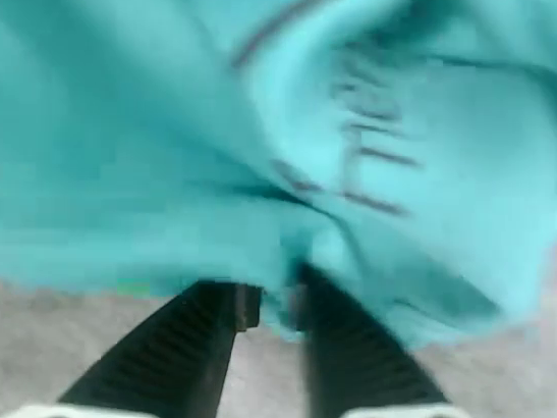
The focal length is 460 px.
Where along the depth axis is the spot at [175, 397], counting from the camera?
8.5 centimeters
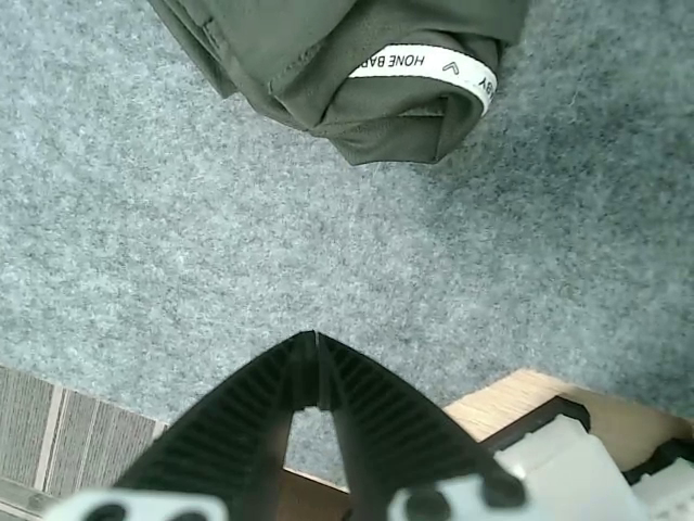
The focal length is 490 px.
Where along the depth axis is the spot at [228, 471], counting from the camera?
8.3 centimeters
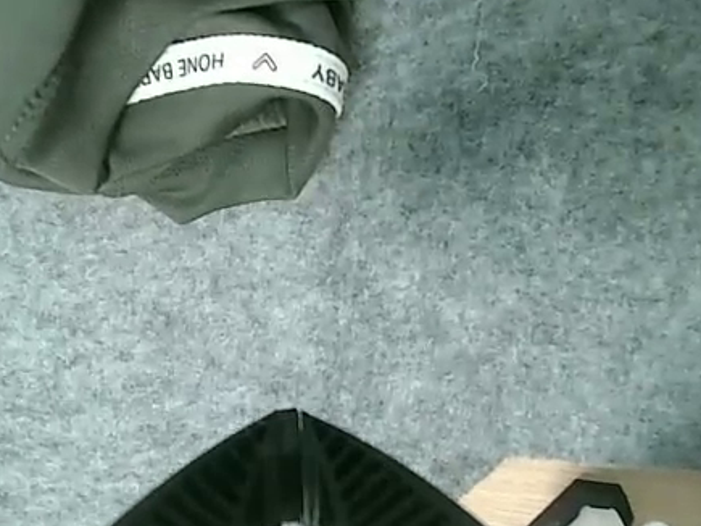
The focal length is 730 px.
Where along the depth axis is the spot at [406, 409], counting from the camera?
20.2 centimeters
